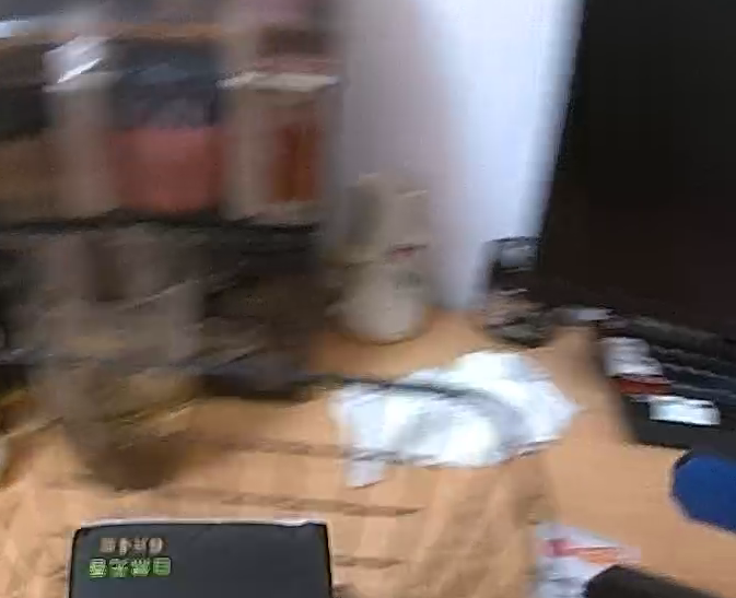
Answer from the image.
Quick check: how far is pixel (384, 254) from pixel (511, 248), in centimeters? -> Roughly 11.5 centimeters.
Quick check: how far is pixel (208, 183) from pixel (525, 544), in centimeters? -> Roughly 25.3 centimeters.
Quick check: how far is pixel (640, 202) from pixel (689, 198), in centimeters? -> Roughly 3.2 centimeters.
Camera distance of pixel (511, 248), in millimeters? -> About 515 millimeters from the camera.
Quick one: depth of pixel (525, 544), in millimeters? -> Maybe 341 millimeters.
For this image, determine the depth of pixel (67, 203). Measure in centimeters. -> About 33.5 centimeters from the camera.
